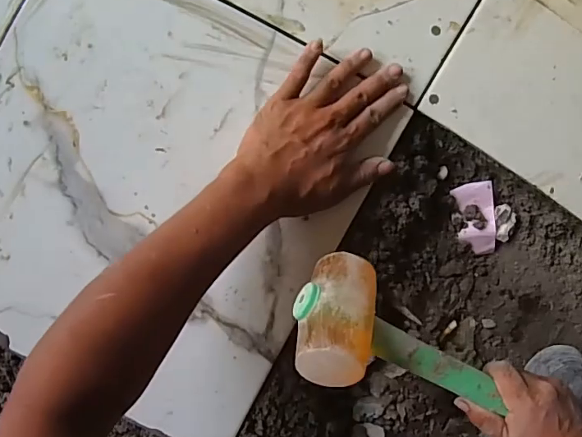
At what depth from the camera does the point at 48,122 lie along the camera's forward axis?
1.446 ft

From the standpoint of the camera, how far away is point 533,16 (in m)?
0.434

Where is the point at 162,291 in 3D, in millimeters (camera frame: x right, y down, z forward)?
(-89, 48, 335)

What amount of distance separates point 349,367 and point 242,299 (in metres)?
0.158

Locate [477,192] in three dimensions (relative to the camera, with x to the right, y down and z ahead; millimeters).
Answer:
(187, -27, 484)

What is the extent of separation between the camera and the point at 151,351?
13.44 inches

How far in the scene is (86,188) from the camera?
0.445 meters

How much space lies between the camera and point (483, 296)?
1.696 ft

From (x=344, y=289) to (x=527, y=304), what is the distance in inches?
10.78

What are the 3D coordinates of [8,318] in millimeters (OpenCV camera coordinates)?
(-297, 95, 457)

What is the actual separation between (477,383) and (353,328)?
0.445 ft

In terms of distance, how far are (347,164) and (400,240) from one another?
9.9cm

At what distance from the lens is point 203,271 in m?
0.360

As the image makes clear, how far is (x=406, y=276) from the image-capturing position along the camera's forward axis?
487 millimetres

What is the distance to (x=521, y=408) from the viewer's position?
1.208ft

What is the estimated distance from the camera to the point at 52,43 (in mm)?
433
